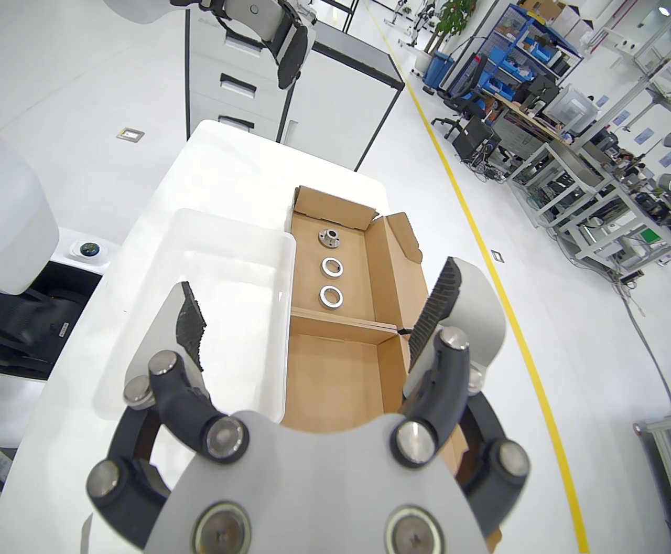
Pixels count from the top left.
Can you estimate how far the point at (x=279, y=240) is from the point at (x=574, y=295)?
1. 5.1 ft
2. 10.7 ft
2.
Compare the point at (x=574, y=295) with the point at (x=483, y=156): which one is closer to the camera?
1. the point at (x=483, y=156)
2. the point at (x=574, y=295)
2.
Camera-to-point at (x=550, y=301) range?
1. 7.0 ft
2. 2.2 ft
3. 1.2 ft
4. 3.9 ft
1.
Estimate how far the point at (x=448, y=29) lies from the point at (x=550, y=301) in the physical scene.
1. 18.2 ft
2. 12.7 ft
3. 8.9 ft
1.
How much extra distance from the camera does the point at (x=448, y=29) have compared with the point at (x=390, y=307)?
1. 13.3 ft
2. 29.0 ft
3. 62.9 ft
1.
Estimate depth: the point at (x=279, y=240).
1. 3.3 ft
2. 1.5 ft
2.
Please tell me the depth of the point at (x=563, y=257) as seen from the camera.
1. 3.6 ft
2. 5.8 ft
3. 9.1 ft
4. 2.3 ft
3.
